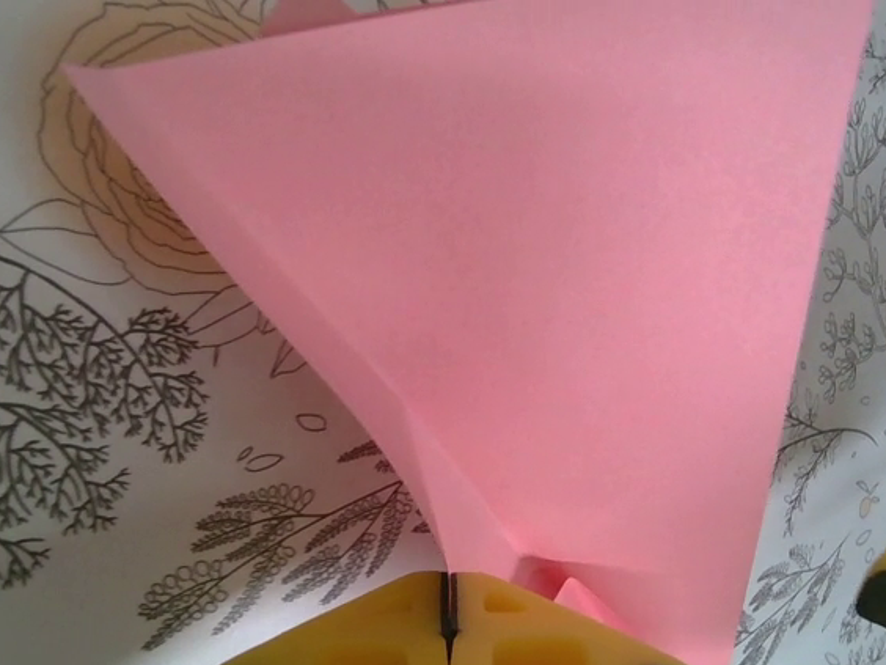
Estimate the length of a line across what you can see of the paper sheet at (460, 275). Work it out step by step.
True size ≈ 9.4 cm
Edges: (178, 215), (796, 348)
Apparent size = sqrt((796 - 178)^2 + (348 - 215)^2) = 632 px
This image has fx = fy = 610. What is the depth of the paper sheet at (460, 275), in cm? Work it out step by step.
Depth = focal length * true size / apparent size = 610 * 9.4 / 632 = 9.1 cm
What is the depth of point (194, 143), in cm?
8.0
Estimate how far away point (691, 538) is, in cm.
11.7
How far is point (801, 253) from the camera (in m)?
0.085
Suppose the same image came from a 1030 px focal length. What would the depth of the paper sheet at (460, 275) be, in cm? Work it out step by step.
Depth = focal length * true size / apparent size = 1030 * 9.4 / 632 = 15.3 cm
